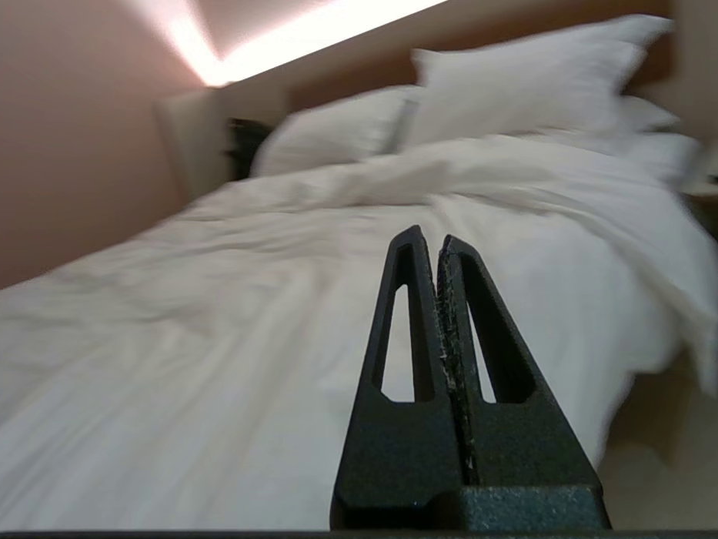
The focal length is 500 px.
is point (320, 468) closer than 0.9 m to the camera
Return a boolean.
True

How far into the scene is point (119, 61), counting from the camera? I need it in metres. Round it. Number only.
2.4

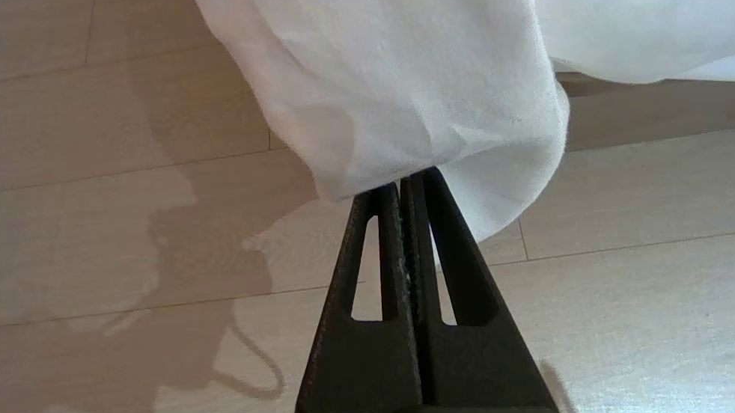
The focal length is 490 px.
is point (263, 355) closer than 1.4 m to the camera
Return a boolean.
True

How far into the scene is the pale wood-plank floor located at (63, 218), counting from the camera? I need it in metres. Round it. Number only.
0.7

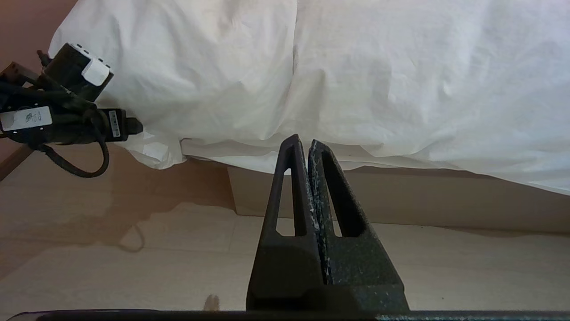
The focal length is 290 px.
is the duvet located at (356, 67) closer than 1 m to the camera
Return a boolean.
True

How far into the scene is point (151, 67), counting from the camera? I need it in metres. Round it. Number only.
0.4

